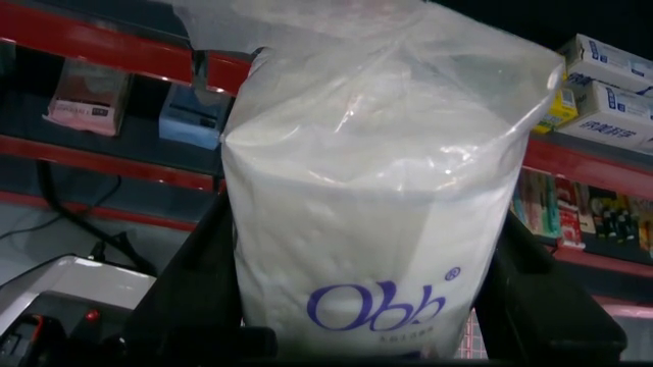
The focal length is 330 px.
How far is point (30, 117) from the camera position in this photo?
0.654m

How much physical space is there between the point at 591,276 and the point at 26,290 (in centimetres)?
178.5

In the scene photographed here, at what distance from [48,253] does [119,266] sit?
23.1 centimetres

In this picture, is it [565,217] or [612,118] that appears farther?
[565,217]

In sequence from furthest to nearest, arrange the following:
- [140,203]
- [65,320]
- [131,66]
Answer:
[140,203] > [65,320] > [131,66]

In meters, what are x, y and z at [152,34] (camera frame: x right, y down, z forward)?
(-0.162, -0.141, 0.308)

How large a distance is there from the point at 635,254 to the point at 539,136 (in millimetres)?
837

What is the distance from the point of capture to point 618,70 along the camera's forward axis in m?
0.379

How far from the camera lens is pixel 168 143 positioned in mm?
710

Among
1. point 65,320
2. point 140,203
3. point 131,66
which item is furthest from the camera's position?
point 140,203

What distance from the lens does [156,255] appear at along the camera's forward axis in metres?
1.081

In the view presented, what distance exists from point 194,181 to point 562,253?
0.937 m

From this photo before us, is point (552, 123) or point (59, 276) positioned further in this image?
point (59, 276)

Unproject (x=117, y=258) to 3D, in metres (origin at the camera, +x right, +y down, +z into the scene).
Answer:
(-0.653, 0.228, 1.039)

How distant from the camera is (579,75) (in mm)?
381

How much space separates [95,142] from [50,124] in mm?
88

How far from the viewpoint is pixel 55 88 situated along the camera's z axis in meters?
0.672

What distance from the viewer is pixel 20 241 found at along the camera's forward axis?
98.2cm

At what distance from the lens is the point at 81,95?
2.155 feet

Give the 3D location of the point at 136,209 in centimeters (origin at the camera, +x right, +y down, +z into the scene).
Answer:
(-59.9, 7.6, 104.6)

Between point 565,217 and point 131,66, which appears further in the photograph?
point 565,217

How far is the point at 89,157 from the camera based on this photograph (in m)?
0.677

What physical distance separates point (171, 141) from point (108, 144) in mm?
120
